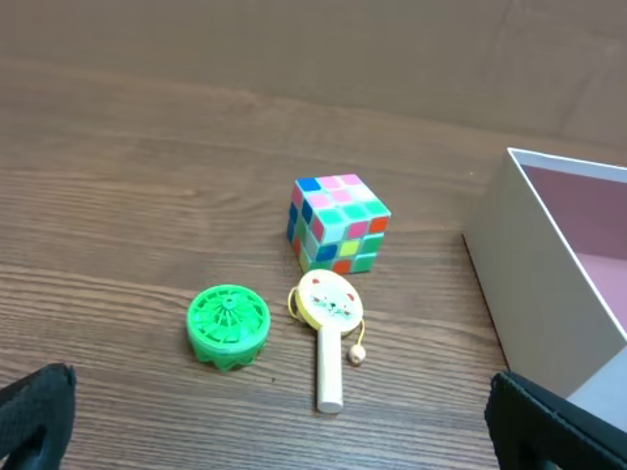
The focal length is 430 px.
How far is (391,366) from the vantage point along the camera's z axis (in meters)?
0.283

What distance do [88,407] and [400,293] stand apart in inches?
8.93

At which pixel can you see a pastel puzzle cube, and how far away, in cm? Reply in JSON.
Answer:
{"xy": [337, 223], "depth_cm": 29.7}

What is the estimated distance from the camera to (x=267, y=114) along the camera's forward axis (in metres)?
0.536

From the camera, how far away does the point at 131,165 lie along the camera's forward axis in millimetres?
404

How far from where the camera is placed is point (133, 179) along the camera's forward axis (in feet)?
1.267

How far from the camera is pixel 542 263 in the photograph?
282 millimetres

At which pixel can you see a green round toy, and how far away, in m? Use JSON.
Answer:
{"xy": [227, 324], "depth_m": 0.257}

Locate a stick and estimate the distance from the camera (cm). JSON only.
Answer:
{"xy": [329, 325], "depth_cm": 27.9}

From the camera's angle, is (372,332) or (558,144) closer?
(372,332)

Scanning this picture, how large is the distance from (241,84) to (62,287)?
15.43 inches

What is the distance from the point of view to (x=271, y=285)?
31.8 centimetres

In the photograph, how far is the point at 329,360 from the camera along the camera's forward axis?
261 mm

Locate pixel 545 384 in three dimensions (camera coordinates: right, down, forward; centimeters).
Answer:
(13.8, 8.9, 26.1)

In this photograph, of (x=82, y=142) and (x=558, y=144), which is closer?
(x=82, y=142)

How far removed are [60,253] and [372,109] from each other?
0.444 metres

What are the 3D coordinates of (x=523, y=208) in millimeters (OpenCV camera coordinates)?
(151, -19, 317)

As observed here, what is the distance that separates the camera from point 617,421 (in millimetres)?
248

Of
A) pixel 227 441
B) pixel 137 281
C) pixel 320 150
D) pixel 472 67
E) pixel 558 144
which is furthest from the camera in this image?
pixel 558 144

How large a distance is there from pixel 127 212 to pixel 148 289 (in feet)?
0.301
